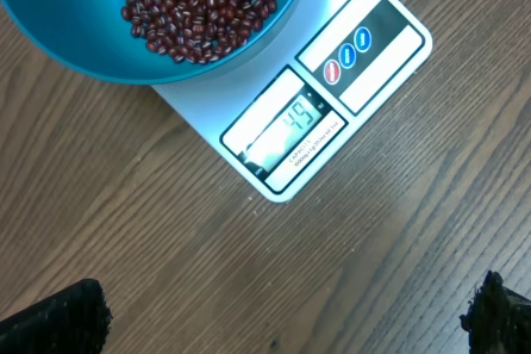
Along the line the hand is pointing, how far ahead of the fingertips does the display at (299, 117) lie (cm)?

The approach depth from the fingertips to the display at (299, 117) is about 17.1 centimeters.

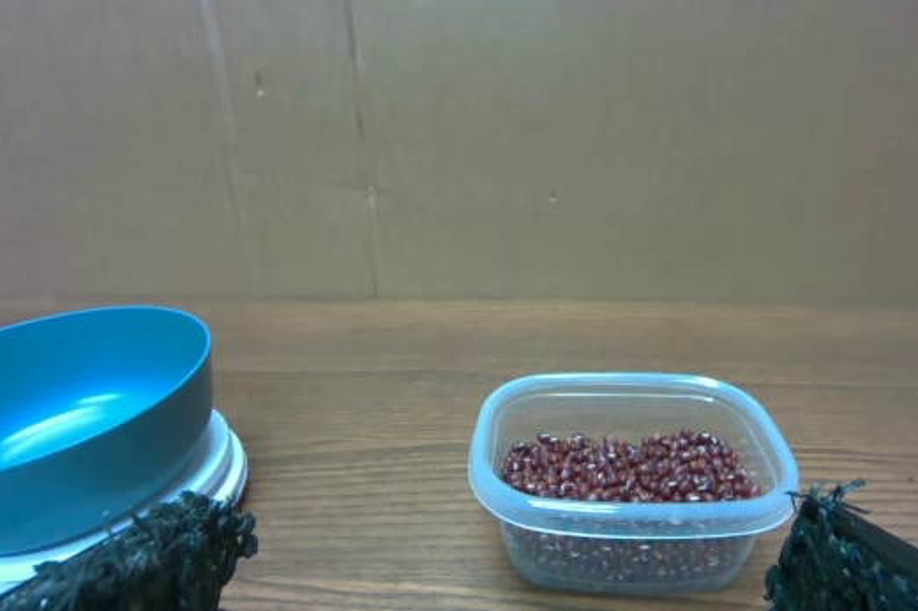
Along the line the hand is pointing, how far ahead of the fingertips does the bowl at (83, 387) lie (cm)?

The approach depth from the fingertips to the bowl at (83, 387) is about 24.4 centimeters.

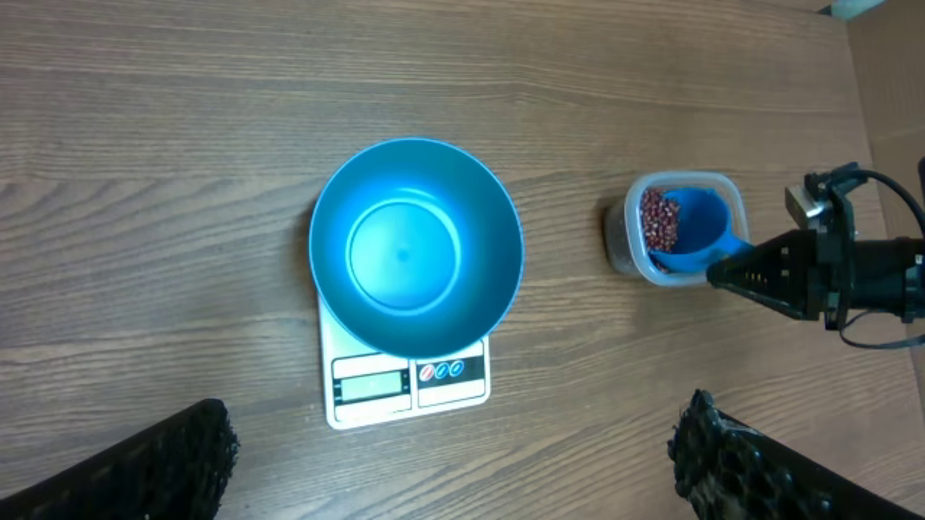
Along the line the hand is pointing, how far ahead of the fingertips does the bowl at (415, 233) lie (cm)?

The approach depth from the fingertips to the bowl at (415, 233) is about 31.8 centimeters.

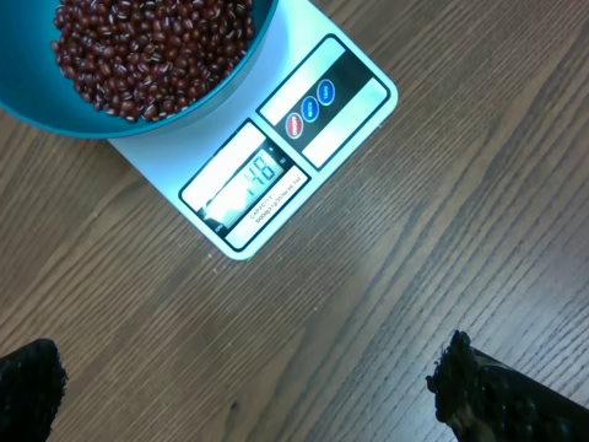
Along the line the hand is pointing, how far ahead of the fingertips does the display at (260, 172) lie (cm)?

The approach depth from the fingertips to the display at (260, 172) is about 17.2 centimeters.

